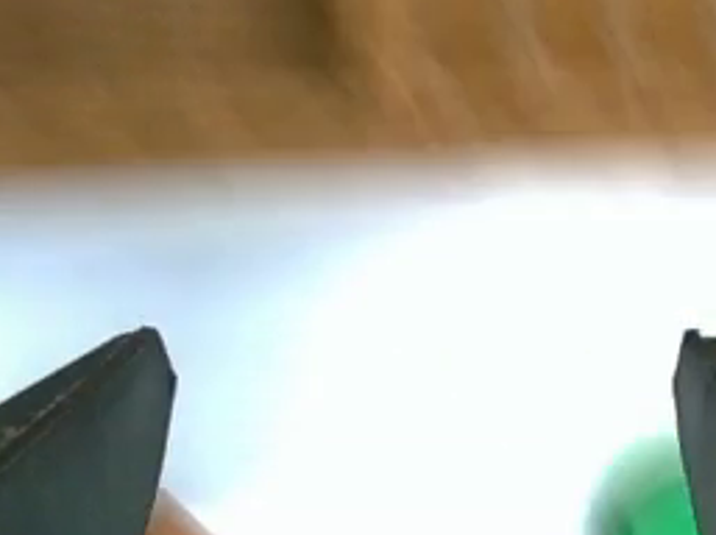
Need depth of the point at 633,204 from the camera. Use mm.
278 millimeters
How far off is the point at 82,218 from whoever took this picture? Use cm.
27.5 centimeters
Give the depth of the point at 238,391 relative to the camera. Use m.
0.287 meters
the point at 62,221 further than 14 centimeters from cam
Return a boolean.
true
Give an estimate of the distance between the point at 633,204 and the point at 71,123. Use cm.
14.2 centimeters
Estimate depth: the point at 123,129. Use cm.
21.4 centimeters
